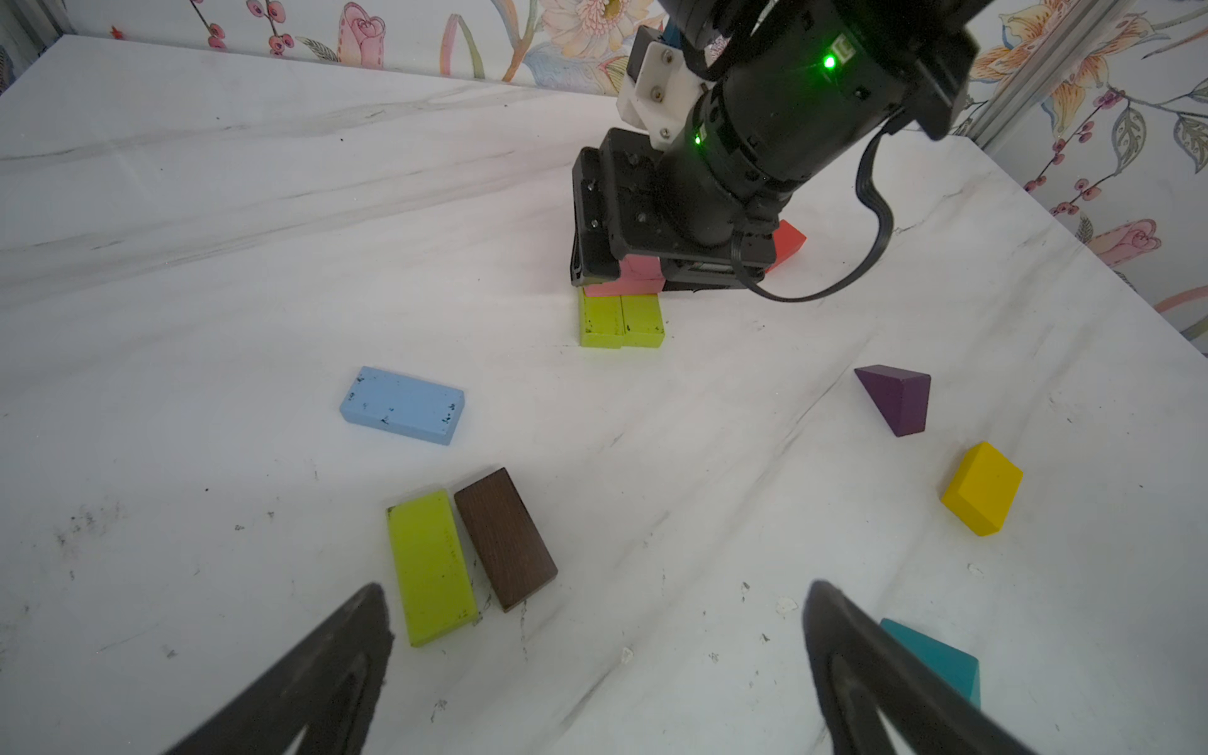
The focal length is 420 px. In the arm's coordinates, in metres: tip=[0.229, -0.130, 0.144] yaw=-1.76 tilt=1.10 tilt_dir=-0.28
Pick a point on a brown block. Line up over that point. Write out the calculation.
Brown block: at (504, 536)
Going straight down, the gripper lands at: (542, 655)
Gap right in the picture ~ -0.023 m
Gap up in the picture ~ 0.046 m
Picture right, in the arm's axes = (cos(yaw), sin(yaw)) = (cos(-1.76), sin(-1.76)) = (-0.188, -0.982)
Picture up, in the arm's axes = (-sin(yaw), cos(yaw)) = (0.982, -0.188)
Move = gap right * picture right + gap up * picture up = -0.023 * (-0.188, -0.982) + 0.046 * (0.982, -0.188) = (0.049, 0.014) m
New position = tip + move = (0.229, -0.130) + (0.049, 0.014) = (0.278, -0.116) m
Distance to move = sqrt(0.049**2 + 0.014**2) = 0.051 m
Lined up already (within 0.02 m)? 0.051 >= 0.02, so no
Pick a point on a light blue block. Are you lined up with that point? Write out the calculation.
Light blue block: at (401, 404)
Going straight down, the gripper lands at: (542, 655)
Gap right in the picture ~ -0.089 m
Gap up in the picture ~ 0.112 m
Picture right, in the arm's axes = (cos(yaw), sin(yaw)) = (cos(-1.76), sin(-1.76)) = (-0.188, -0.982)
Picture up, in the arm's axes = (-sin(yaw), cos(yaw)) = (0.982, -0.188)
Move = gap right * picture right + gap up * picture up = -0.089 * (-0.188, -0.982) + 0.112 * (0.982, -0.188) = (0.127, 0.066) m
New position = tip + move = (0.229, -0.130) + (0.127, 0.066) = (0.356, -0.064) m
Distance to move = sqrt(0.127**2 + 0.066**2) = 0.143 m
Lined up (within 0.02 m)? 0.143 >= 0.02, so no
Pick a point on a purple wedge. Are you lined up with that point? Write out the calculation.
Purple wedge: at (898, 397)
Going straight down, the gripper lands at: (542, 655)
Gap right in the picture ~ 0.249 m
Gap up in the picture ~ 0.148 m
Picture right, in the arm's axes = (cos(yaw), sin(yaw)) = (cos(-1.76), sin(-1.76)) = (-0.188, -0.982)
Picture up, in the arm's axes = (-sin(yaw), cos(yaw)) = (0.982, -0.188)
Move = gap right * picture right + gap up * picture up = 0.249 * (-0.188, -0.982) + 0.148 * (0.982, -0.188) = (0.099, -0.272) m
New position = tip + move = (0.229, -0.130) + (0.099, -0.272) = (0.328, -0.402) m
Distance to move = sqrt(0.099**2 + (-0.272)**2) = 0.289 m
Lined up (within 0.02 m)? 0.289 >= 0.02, so no
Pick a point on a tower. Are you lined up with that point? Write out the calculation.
Tower: at (621, 319)
Going straight down, the gripper lands at: (542, 655)
Gap right in the picture ~ 0.043 m
Gap up in the picture ~ 0.191 m
Picture right, in the arm's axes = (cos(yaw), sin(yaw)) = (cos(-1.76), sin(-1.76)) = (-0.188, -0.982)
Picture up, in the arm's axes = (-sin(yaw), cos(yaw)) = (0.982, -0.188)
Move = gap right * picture right + gap up * picture up = 0.043 * (-0.188, -0.982) + 0.191 * (0.982, -0.188) = (0.179, -0.078) m
New position = tip + move = (0.229, -0.130) + (0.179, -0.078) = (0.408, -0.208) m
Distance to move = sqrt(0.179**2 + (-0.078)**2) = 0.195 m
Lined up (within 0.02 m)? 0.195 >= 0.02, so no
